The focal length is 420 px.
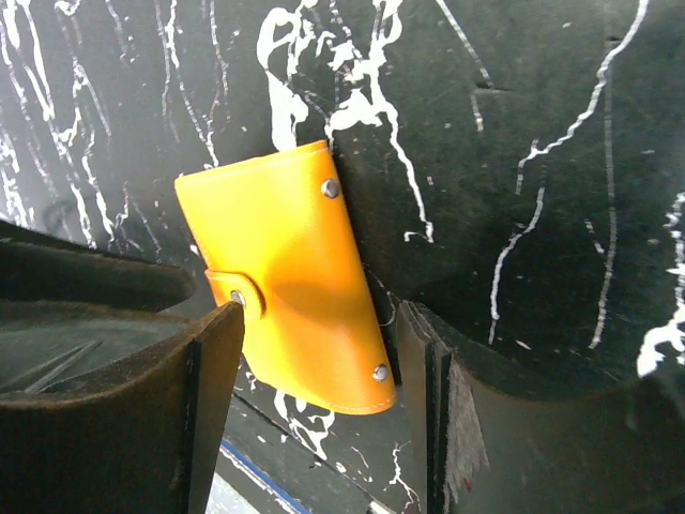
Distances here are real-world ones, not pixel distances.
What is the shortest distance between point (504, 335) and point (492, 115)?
0.222 ft

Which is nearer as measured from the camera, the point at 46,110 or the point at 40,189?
the point at 46,110

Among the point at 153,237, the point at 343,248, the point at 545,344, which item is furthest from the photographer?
the point at 153,237

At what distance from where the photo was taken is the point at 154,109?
0.643ft

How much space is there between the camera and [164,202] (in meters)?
0.23

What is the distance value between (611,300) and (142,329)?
0.15m

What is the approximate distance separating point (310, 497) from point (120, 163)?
23.7 centimetres

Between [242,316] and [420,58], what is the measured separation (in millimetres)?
99

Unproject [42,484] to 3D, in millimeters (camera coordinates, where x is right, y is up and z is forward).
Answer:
(-37, -27, 51)

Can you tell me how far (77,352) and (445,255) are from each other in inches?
5.10

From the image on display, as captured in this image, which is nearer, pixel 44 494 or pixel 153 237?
pixel 44 494

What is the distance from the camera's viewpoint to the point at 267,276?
16.1cm

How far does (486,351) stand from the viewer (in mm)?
95

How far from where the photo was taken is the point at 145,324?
15.1 centimetres

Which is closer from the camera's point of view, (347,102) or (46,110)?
(347,102)

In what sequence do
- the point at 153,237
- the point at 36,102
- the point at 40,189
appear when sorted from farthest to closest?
the point at 40,189
the point at 36,102
the point at 153,237

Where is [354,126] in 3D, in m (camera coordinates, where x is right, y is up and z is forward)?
(0.004, 0.043, 0.135)

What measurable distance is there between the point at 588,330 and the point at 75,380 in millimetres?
125

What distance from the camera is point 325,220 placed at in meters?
0.14

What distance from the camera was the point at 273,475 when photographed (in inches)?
11.55

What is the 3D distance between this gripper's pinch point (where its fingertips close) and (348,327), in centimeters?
1.3

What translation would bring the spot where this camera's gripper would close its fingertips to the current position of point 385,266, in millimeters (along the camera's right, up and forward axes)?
(23, 15, 2)

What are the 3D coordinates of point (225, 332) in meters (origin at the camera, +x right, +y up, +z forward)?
(-0.034, -0.021, 0.123)

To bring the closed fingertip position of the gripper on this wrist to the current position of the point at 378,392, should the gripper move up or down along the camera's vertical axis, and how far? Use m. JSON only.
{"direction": "down", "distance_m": 0.034}

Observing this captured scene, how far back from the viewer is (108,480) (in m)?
0.06

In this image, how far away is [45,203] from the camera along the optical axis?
1.112ft

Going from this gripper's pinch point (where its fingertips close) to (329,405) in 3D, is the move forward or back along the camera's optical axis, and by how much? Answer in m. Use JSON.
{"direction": "forward", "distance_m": 0.023}
